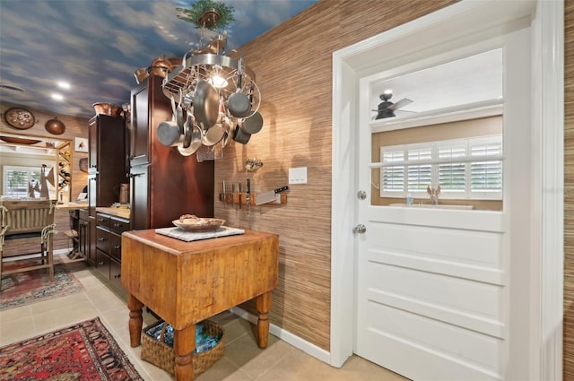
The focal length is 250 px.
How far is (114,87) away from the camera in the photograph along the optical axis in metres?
3.16

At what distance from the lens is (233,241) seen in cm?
148

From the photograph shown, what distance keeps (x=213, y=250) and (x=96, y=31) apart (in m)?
2.18

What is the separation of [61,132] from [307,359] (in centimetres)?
528

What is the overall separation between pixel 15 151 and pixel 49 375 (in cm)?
776

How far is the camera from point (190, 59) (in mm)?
1332

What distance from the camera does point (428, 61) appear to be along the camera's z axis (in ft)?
4.72

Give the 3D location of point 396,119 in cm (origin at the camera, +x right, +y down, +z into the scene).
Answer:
(70, -45, 156)

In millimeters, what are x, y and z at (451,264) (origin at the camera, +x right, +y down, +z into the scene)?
(899, 407, 1341)

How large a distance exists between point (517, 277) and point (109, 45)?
11.2 ft

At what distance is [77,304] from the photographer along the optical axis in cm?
239

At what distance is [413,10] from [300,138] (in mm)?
952

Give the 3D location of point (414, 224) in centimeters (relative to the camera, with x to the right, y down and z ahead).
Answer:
(77, 20, 147)

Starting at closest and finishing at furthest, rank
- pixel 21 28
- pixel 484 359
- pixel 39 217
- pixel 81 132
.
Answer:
1. pixel 484 359
2. pixel 21 28
3. pixel 39 217
4. pixel 81 132

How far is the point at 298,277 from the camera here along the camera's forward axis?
178 cm

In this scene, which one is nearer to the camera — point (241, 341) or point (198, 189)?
point (241, 341)

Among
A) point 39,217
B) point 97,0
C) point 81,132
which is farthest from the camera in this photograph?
point 81,132

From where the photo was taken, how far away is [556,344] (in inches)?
39.2

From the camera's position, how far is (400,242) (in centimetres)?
152

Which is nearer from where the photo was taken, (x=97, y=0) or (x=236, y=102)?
(x=236, y=102)

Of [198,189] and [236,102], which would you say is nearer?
[236,102]

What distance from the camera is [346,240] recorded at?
162cm

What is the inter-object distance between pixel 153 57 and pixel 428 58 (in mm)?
2451
